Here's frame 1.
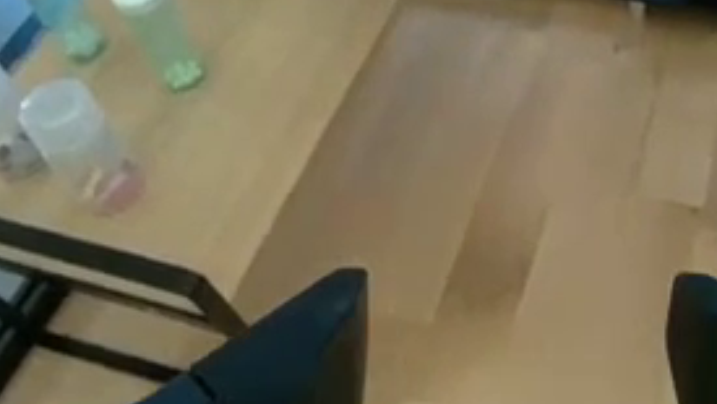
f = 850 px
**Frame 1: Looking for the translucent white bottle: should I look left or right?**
left

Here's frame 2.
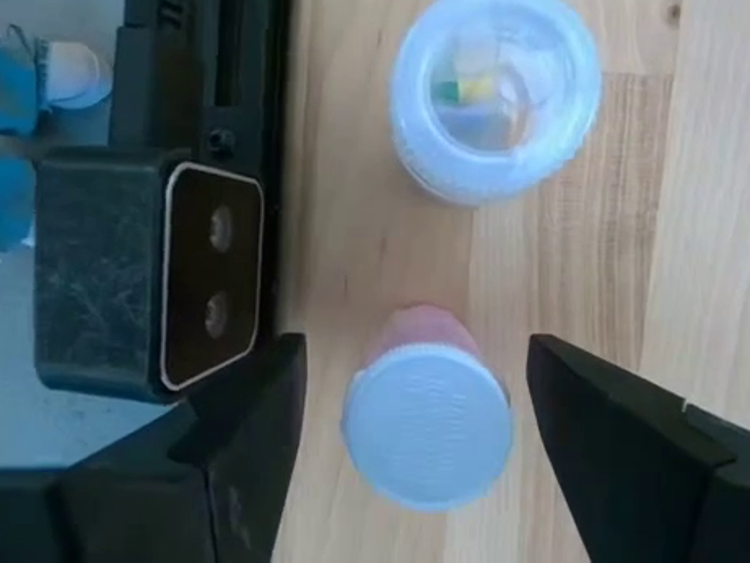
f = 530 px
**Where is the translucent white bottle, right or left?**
right

